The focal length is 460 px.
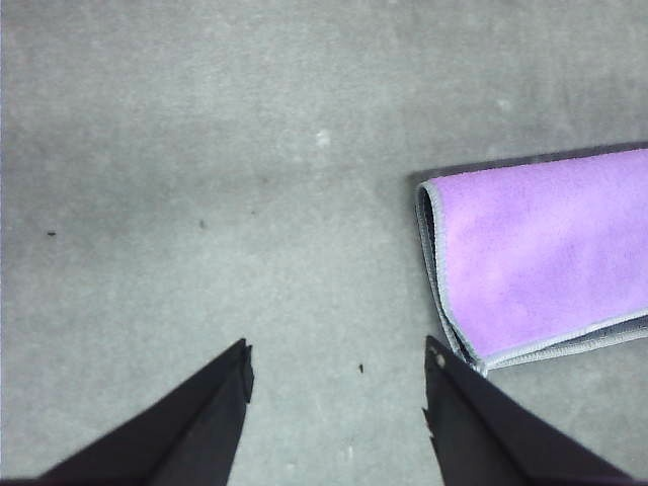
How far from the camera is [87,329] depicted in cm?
24.1

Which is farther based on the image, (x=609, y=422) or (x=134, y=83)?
(x=609, y=422)

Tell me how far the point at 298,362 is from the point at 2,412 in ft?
0.493

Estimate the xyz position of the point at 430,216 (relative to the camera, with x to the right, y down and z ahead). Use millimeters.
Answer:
(58, -16, 285)

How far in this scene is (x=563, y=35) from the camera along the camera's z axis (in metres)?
0.322

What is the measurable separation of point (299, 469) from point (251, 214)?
149 mm

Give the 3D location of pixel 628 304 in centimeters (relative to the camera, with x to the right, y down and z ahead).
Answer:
(19.8, 4.2, 31.5)

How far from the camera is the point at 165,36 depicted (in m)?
0.258

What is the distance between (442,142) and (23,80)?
0.238 meters

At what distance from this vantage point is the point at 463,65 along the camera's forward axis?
11.90 inches

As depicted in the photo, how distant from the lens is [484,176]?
279 mm

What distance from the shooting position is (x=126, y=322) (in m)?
0.246

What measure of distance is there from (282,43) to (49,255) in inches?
6.87

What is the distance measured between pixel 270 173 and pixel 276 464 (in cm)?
16.6

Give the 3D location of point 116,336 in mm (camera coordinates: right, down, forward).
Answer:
(-116, 50, 244)

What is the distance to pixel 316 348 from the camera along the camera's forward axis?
27.1cm

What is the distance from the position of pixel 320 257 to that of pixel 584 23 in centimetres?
25.3

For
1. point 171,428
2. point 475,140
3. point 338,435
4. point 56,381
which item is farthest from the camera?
point 475,140

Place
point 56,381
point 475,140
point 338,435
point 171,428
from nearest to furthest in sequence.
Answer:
point 171,428
point 56,381
point 338,435
point 475,140

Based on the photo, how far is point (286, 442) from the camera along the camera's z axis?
264mm

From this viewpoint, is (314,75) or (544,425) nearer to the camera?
(544,425)

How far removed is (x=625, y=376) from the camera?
1.066ft

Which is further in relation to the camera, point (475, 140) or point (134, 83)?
point (475, 140)
